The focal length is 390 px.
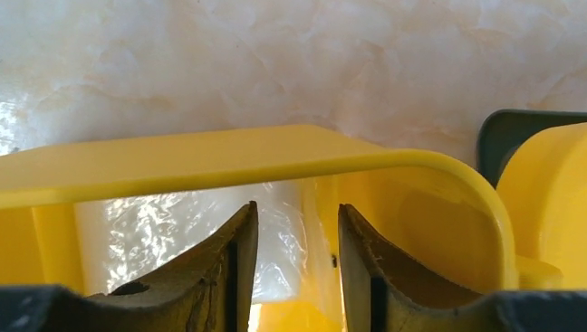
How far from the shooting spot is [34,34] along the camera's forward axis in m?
0.175

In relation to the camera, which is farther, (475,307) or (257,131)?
(257,131)

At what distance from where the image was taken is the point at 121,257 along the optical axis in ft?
0.603

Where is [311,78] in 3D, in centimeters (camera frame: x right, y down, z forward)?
(0.9, -4.2, 18.7)

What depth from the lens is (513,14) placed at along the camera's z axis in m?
0.189

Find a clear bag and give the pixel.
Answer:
(159, 226)

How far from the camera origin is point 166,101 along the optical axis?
7.26 inches

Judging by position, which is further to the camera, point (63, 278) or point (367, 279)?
point (63, 278)

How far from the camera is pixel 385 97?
0.629 ft

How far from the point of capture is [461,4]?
7.32 inches

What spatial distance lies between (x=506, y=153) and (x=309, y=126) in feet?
0.315

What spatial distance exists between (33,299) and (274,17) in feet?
0.551

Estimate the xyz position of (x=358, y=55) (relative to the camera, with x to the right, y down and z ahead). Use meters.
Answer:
(0.031, -0.053, 0.187)

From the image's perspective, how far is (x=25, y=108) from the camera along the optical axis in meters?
0.180

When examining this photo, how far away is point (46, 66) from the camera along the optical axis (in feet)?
0.583

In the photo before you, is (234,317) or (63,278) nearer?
(234,317)

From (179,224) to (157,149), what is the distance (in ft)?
0.225

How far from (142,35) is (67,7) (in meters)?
0.034
